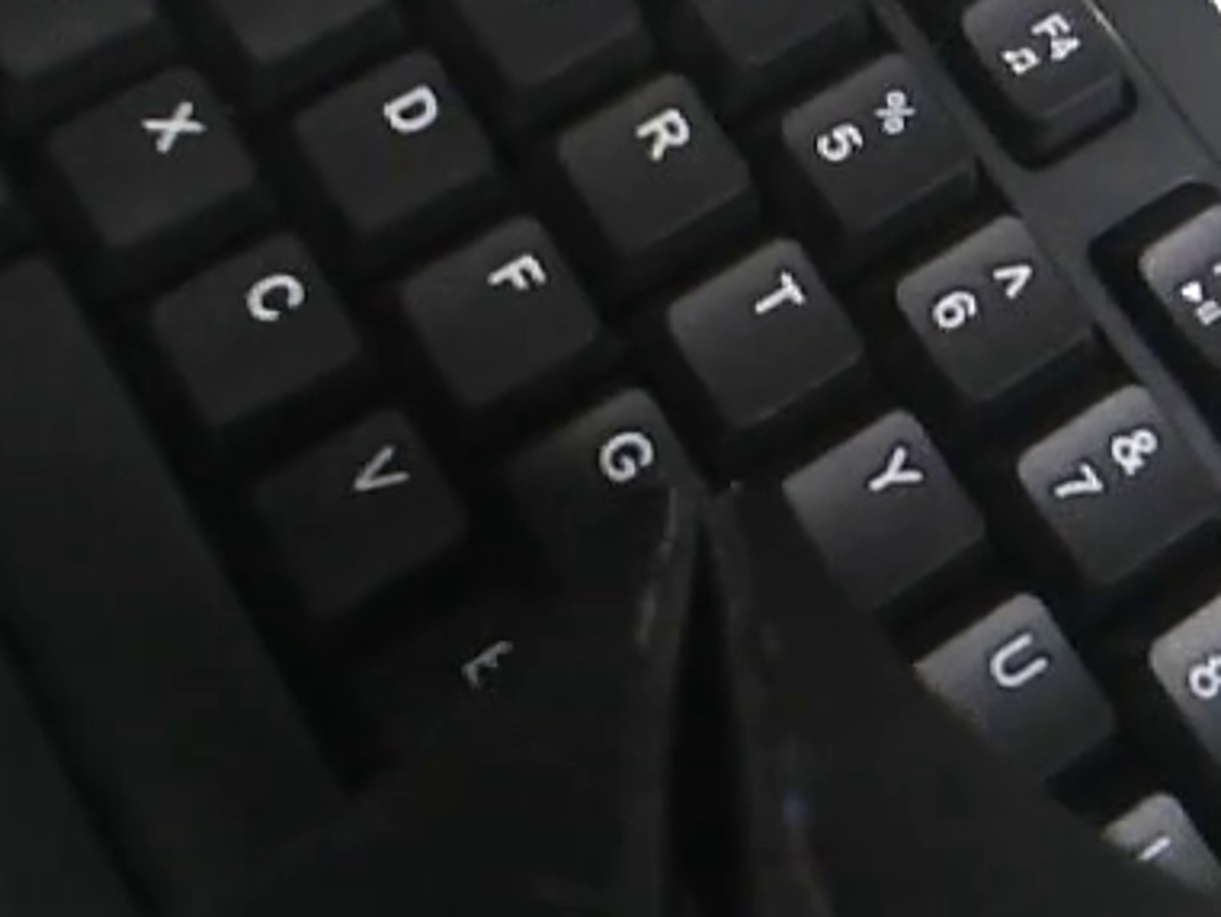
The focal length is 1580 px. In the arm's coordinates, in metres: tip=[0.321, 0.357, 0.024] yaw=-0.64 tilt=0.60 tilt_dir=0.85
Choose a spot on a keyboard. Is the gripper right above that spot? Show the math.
Keyboard: at (354, 59)
Where the gripper would land: (683, 685)
Gap right in the image ≈ -0.032 m
Gap up in the image ≈ 0.056 m
Image right, in the arm's axes = (cos(yaw), sin(yaw)) = (cos(-0.64), sin(-0.64)) = (0.802, -0.597)
Image up, in the arm's axes = (-sin(yaw), cos(yaw)) = (0.597, 0.802)
Move = gap right × image right + gap up × image up = -0.032 × (0.802, -0.597) + 0.056 × (0.597, 0.802) = (0.008, 0.064) m
New position = tip + move = (0.321, 0.357) + (0.008, 0.064) = (0.329, 0.421) m
Length of the move = √(0.008² + 0.064²) = 0.064 m
Lined up (within 0.02 m)? 0.064 ≥ 0.02, so no
